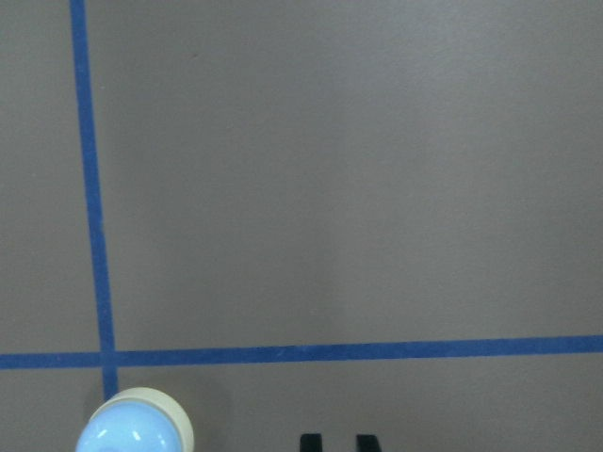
Query: does the camera sit more than 21 cm from the point at (163, 67)
Result: yes
Query: What's the distance from my viewpoint to the point at (475, 329)? Use cm. Reply in plain English.
Result: In this image, the depth of the point at (475, 329) is roughly 25 cm.
Query: the camera and the point at (223, 283) less than 50 cm apart?
Result: yes
Query: Measure the point at (475, 329) to the point at (163, 67), straight line. Use cm. Reply in plain English.
Result: The distance separating the point at (475, 329) and the point at (163, 67) is roughly 25 cm.
